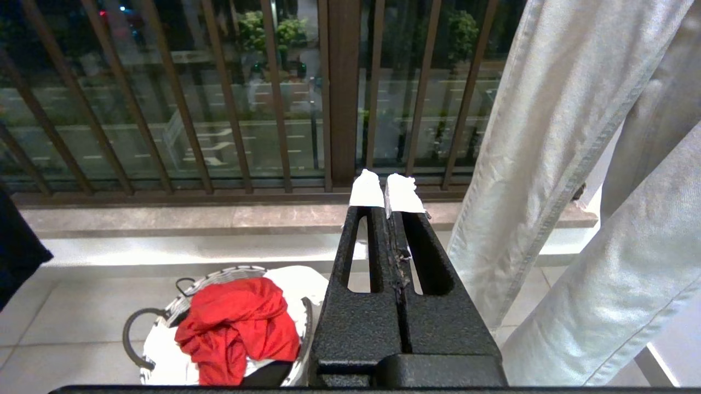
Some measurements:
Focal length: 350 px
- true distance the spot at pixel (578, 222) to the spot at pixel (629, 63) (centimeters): 93.5
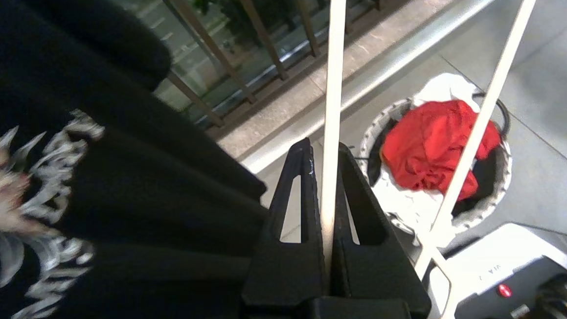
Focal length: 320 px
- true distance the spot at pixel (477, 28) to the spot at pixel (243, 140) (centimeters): 99.9
